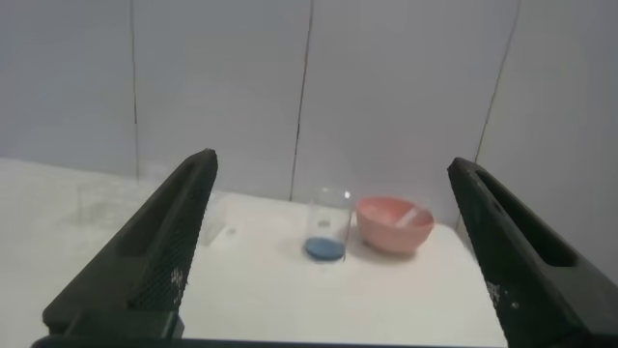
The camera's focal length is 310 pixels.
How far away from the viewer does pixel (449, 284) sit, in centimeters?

50.4cm

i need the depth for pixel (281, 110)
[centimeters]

71.2cm

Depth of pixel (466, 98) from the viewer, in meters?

0.662m

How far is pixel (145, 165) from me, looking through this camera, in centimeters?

78.4cm

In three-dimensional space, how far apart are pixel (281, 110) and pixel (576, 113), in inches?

24.4in

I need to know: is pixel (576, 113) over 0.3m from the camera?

yes

